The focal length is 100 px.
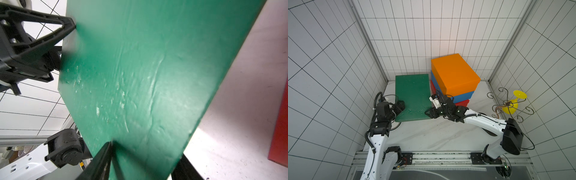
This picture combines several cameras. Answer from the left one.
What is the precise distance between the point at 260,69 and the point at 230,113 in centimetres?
10.6

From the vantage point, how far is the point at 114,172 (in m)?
0.089

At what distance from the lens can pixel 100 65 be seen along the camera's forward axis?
0.098m

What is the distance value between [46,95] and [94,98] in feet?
1.879

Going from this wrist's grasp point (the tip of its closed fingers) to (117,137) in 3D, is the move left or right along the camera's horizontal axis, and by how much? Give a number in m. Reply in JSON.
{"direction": "left", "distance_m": 0.020}

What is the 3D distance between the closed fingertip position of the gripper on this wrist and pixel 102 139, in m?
0.039

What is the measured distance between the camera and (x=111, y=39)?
0.082 metres

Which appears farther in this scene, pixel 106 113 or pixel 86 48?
pixel 86 48

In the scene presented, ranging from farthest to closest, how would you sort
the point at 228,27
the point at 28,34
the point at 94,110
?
the point at 28,34
the point at 94,110
the point at 228,27

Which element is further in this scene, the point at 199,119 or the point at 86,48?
the point at 86,48

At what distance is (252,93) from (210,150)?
0.139 meters

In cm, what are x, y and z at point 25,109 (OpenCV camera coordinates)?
(-56.7, 9.4, 49.2)

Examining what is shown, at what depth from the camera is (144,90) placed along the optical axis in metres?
0.062

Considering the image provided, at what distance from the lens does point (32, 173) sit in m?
0.243

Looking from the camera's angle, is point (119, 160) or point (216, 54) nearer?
point (216, 54)

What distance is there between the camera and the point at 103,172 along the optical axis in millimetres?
76

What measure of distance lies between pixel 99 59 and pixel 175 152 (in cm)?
9.5

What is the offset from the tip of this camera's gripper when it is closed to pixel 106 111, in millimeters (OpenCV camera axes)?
(-33, -31, 1)

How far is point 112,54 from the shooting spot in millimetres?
83

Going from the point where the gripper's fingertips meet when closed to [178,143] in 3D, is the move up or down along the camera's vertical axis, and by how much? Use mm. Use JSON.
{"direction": "up", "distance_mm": 23}

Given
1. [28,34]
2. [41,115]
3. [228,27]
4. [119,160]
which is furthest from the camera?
[41,115]

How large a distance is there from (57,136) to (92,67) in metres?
0.308

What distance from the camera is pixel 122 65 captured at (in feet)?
0.244

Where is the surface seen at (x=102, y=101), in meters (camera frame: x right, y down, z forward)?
(-0.038, 0.011, 0.100)

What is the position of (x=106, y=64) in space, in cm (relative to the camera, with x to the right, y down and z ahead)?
(-3.1, -2.1, 9.0)

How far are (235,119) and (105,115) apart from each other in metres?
0.257

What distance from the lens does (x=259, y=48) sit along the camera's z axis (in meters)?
0.224
